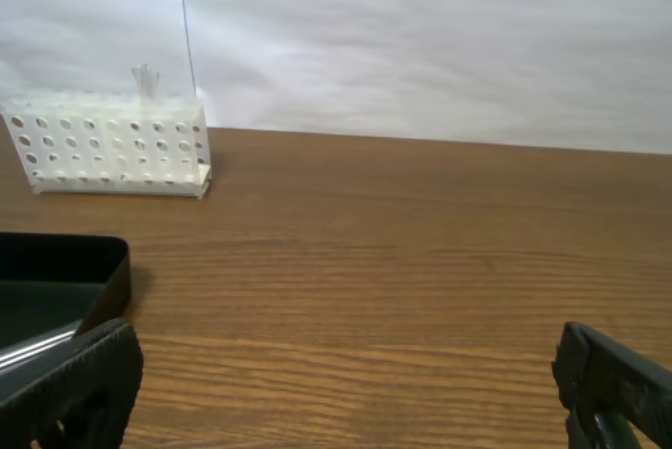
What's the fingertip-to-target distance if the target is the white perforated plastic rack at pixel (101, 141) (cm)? 43.0
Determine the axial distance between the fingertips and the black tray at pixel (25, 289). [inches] 7.5
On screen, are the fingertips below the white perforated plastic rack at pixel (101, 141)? yes
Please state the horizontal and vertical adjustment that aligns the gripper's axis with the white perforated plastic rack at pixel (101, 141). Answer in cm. 25.5 left and 6.6 down
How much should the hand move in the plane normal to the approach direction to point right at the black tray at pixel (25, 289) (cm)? 25.5 left and 13.5 down
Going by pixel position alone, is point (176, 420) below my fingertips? yes
